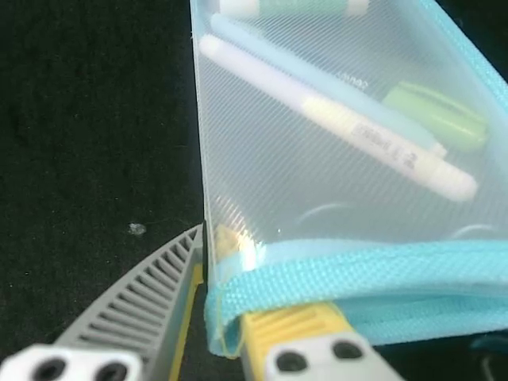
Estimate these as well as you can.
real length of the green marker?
~5.4 cm.
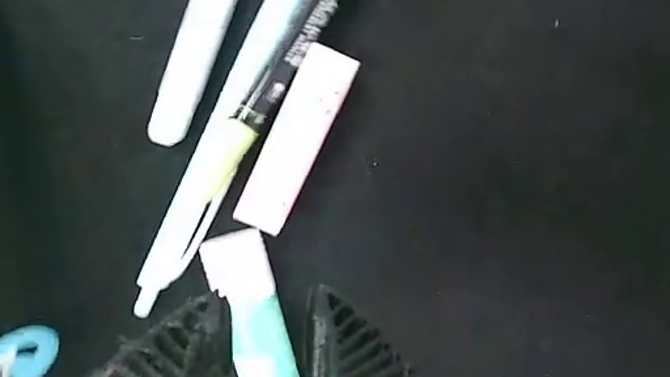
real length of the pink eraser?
~6.1 cm.
